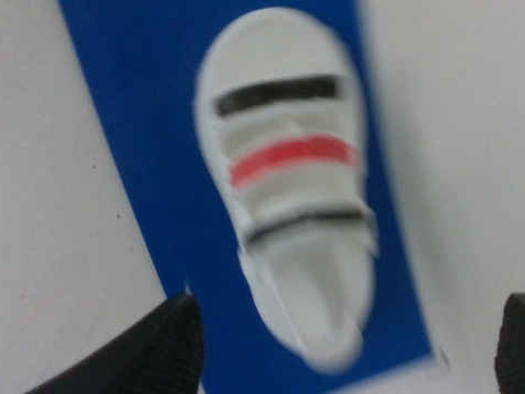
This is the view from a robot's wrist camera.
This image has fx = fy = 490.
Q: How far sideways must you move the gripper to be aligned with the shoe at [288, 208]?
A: 0.020 m left
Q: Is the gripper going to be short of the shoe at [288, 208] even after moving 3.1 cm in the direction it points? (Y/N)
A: Y
